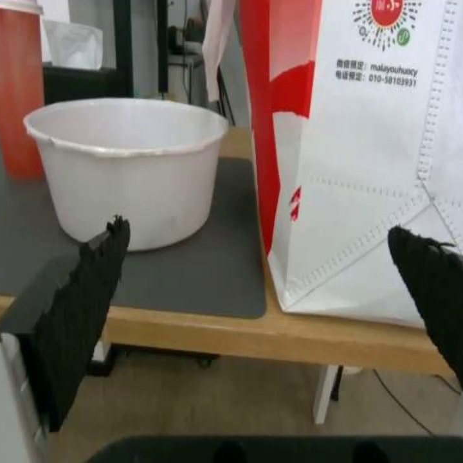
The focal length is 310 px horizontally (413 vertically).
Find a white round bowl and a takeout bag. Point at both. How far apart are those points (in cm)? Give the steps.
White round bowl: at (129, 168), depth: about 29.1 cm
Takeout bag: at (387, 154), depth: about 24.0 cm
Offset across the image: about 21.5 cm
Depth offset = 29.1 - 24.0 = 5.1 cm
Straight-line distance = sqrt(offset across the image^2 + depth offset^2) = sqrt(21.5^2 + 5.1^2) = 22.1 cm
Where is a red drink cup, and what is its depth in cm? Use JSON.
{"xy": [8, 89], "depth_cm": 42.0}
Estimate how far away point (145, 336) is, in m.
0.283
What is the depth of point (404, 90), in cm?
22.8
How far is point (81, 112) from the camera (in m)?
0.434
